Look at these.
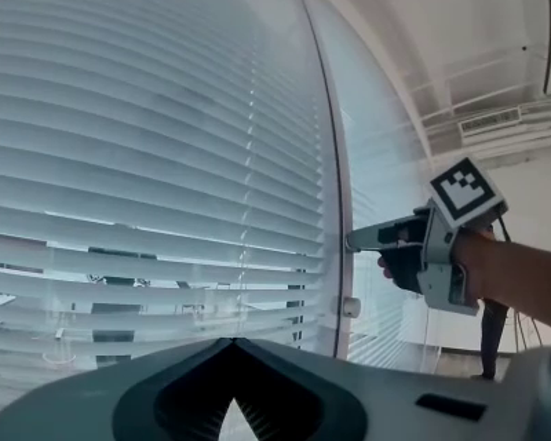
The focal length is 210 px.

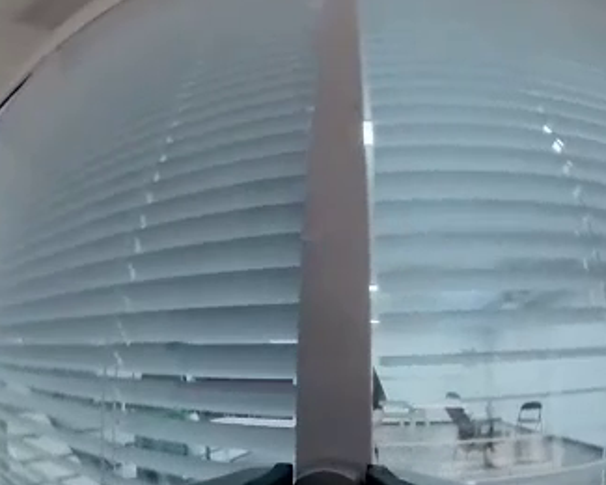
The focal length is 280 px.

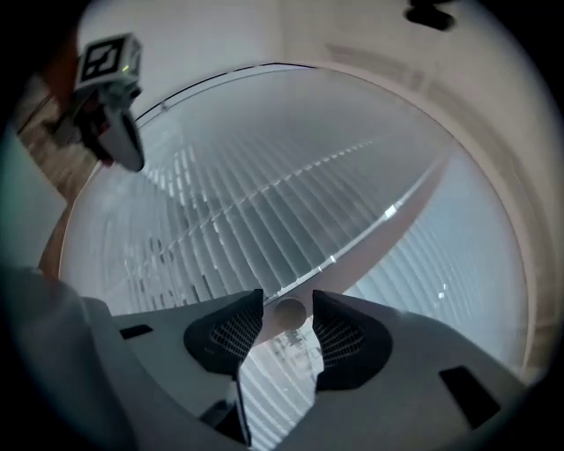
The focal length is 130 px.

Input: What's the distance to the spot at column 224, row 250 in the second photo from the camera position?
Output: The camera is separated from the spot at column 224, row 250 in the second photo by 17.5cm.
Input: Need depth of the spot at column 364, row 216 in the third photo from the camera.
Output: The distance from the camera to the spot at column 364, row 216 in the third photo is 17.5cm.
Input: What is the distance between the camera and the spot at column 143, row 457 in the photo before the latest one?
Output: Looking through the camera, the spot at column 143, row 457 in the photo before the latest one is about 12.6cm away.
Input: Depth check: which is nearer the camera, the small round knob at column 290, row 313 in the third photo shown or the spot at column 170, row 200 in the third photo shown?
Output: When the small round knob at column 290, row 313 in the third photo shown and the spot at column 170, row 200 in the third photo shown are compared by distance to the camera, the closer is the small round knob at column 290, row 313 in the third photo shown.
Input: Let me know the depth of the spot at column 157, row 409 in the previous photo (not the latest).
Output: By my estimate, the spot at column 157, row 409 in the previous photo (not the latest) is 13.8cm from the camera.
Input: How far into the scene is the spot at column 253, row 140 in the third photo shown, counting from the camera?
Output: Relative to the camera, the spot at column 253, row 140 in the third photo shown sits at a depth of 26.3cm.
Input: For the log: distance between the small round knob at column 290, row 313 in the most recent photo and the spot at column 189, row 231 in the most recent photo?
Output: The spot at column 189, row 231 in the most recent photo lies at a distance from the small round knob at column 290, row 313 in the most recent photo of about 18.2cm.
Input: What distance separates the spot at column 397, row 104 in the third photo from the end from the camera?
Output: By my estimate, the spot at column 397, row 104 in the third photo from the end is 111.2cm from the camera.
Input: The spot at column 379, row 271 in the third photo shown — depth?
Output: The camera sees the spot at column 379, row 271 in the third photo shown at a depth of 13.9cm.
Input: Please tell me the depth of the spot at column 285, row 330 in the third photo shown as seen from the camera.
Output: Along the camera's viewing axis, the spot at column 285, row 330 in the third photo shown is 11.1cm out.
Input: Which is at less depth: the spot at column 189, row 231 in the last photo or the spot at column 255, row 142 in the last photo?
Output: Comparing the spot at column 189, row 231 in the last photo and the spot at column 255, row 142 in the last photo, the smaller distance from the camera belongs to the spot at column 189, row 231 in the last photo.
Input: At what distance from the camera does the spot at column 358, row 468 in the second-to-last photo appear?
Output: Seen from the camera, the spot at column 358, row 468 in the second-to-last photo lies at a depth of 8.8cm.
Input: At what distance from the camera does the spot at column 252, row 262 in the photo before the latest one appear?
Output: Measured from the camera, the spot at column 252, row 262 in the photo before the latest one is 16.4cm away.
